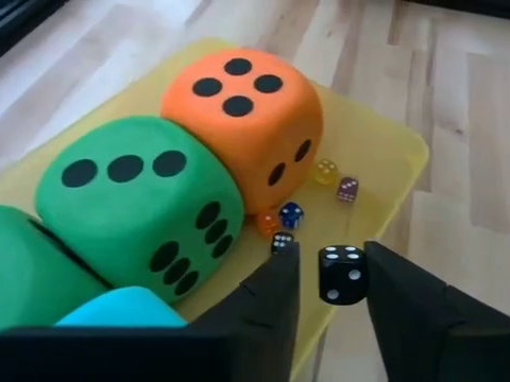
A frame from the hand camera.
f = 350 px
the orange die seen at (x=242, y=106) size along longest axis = 10.5 centimetres.
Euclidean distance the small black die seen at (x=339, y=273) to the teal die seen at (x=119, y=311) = 8.5 centimetres.
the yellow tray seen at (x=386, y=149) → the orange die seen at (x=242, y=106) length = 9.9 centimetres.
